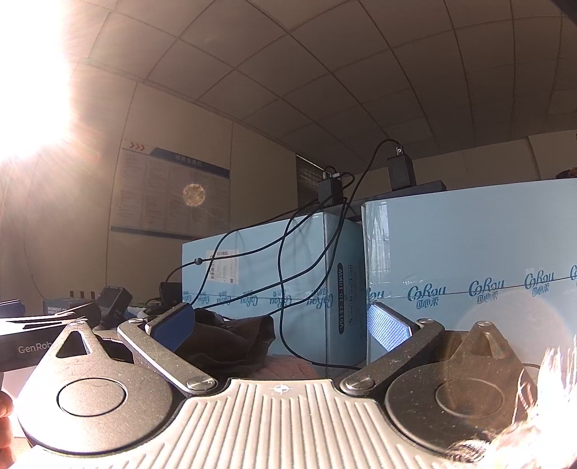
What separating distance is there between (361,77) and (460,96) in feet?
3.822

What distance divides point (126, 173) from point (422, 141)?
351.4cm

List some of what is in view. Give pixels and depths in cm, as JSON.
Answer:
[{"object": "dark crumpled cloth", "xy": [234, 339], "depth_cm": 25.6}]

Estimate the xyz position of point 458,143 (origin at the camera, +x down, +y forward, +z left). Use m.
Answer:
(-1.370, 3.021, -2.545)

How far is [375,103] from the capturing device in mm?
2447

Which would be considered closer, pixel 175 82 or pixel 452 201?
pixel 452 201

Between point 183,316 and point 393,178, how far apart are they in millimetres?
415

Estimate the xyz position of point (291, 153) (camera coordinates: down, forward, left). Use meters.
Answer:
(-1.201, 3.611, -0.170)

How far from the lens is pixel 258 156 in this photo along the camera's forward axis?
307.3cm

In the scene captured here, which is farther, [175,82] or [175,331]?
[175,82]

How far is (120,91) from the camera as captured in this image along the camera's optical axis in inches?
70.36

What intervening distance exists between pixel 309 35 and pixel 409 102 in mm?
1387

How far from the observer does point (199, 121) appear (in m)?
2.456

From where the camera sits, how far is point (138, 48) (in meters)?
1.524

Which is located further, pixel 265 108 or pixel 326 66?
pixel 265 108

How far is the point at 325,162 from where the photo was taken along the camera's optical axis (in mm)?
3950

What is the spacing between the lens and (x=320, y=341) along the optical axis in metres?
0.399

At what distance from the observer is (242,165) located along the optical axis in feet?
9.382
